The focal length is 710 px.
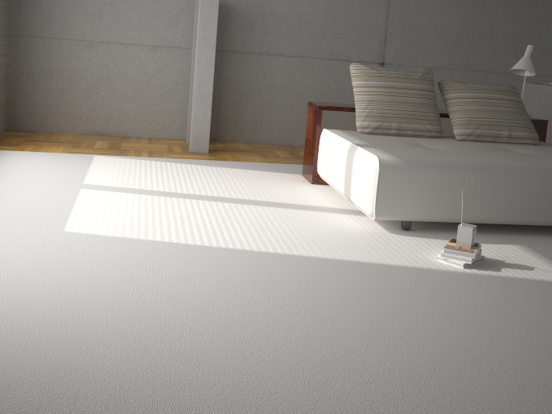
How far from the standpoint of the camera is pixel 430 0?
28.4ft

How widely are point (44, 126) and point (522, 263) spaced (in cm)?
576

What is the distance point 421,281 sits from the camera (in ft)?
13.0

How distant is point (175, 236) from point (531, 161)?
8.83 feet

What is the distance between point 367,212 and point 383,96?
1.55 metres

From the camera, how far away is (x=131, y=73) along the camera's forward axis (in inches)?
324

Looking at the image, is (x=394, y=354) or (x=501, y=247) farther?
(x=501, y=247)

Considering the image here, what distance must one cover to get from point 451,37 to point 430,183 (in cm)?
454

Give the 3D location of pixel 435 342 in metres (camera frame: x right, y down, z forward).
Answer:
(0.69, 0.58, 3.17)

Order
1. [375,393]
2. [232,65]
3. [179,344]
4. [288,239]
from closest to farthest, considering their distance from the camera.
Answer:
[375,393]
[179,344]
[288,239]
[232,65]

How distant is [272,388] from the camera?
8.66ft

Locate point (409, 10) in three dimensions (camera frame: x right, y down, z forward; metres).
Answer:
(1.67, -2.44, 8.64)

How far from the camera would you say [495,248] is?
15.6 ft

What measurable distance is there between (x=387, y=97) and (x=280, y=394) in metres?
3.98

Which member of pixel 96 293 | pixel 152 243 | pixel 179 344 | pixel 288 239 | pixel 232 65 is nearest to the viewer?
pixel 179 344

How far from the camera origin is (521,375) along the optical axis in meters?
2.92

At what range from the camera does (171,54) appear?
27.1 ft

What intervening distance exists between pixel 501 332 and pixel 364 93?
127 inches

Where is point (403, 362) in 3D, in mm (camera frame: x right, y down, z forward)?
(512, 621, 2941)

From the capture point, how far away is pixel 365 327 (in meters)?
3.27

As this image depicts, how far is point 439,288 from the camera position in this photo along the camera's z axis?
3.89 m

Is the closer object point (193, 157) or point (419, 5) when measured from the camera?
point (193, 157)

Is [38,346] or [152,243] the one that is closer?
[38,346]
